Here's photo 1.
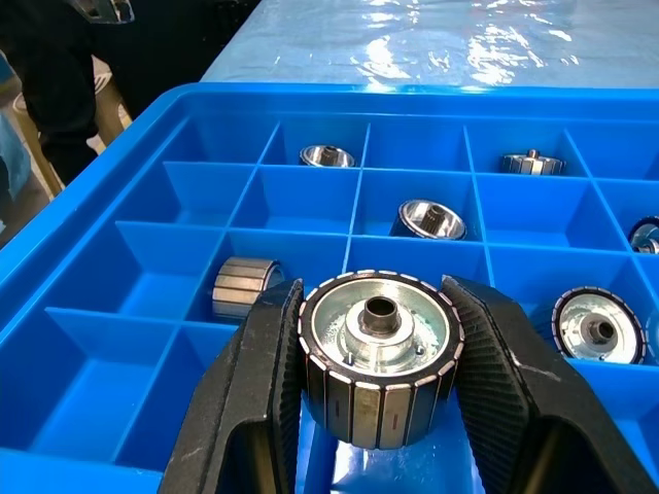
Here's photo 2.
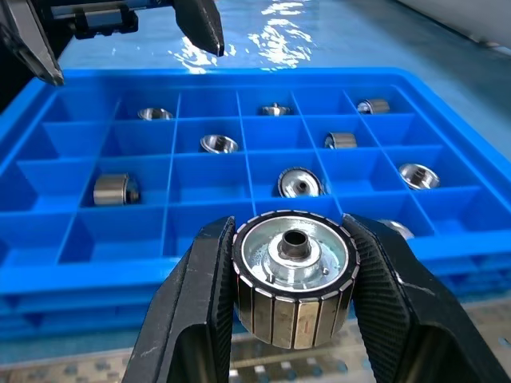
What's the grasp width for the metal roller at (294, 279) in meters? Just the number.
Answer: 0.028
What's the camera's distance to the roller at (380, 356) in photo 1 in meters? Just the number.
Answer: 0.074
